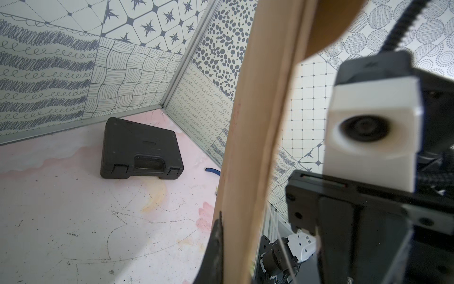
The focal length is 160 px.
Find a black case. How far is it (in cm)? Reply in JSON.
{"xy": [140, 149], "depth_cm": 49.6}
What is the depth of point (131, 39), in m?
0.485
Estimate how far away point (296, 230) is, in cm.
15.7
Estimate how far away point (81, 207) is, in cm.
37.1
